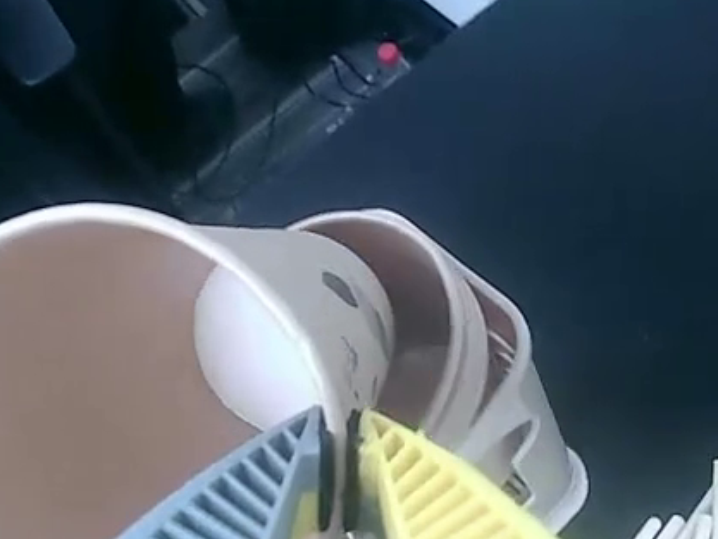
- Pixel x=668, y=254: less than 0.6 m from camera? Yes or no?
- Yes
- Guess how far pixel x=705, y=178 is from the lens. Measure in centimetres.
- 37.7 cm
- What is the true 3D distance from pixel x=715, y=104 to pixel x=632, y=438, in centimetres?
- 18.0 cm
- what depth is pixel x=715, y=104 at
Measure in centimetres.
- 39.3 cm
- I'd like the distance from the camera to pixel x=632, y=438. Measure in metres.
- 0.335 m
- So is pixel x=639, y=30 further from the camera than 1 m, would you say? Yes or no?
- No
